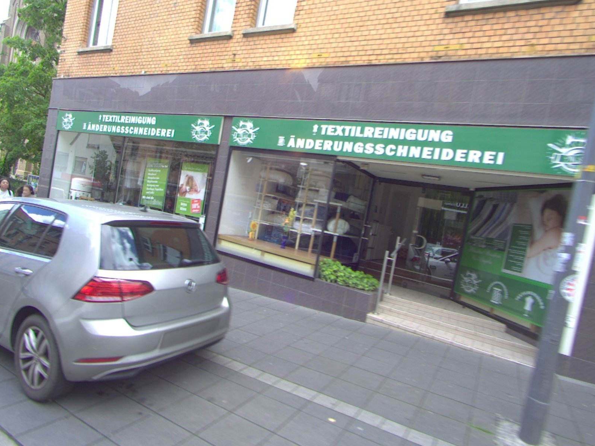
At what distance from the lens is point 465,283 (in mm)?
7052

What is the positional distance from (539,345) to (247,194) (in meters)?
5.77

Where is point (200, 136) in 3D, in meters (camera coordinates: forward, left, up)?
(7.69, 2.05, 1.76)

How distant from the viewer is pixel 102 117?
30.9 ft

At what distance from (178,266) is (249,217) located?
17.5 ft

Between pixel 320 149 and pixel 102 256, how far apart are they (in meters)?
4.40

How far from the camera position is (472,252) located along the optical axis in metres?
7.04

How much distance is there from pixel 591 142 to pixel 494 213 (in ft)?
13.0

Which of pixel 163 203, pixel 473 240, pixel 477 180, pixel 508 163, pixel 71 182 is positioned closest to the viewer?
pixel 508 163

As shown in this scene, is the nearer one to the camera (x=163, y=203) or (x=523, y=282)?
(x=523, y=282)

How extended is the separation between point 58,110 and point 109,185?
2.44 meters

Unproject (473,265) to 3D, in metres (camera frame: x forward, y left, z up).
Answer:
(6.94, -3.24, -0.77)

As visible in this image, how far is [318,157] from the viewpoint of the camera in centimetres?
641

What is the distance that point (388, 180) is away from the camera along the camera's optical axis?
8070 millimetres

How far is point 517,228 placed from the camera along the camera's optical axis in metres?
6.11

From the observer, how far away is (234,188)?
7.65m

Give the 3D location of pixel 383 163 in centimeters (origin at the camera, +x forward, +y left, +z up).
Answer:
(589, -135, 90)

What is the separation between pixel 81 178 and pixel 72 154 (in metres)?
0.76

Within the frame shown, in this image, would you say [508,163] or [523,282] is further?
[523,282]

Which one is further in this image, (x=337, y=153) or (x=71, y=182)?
(x=71, y=182)

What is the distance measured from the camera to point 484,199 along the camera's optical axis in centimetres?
697

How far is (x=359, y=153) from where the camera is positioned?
19.8ft

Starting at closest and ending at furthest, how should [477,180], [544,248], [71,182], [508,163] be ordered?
[508,163], [544,248], [477,180], [71,182]
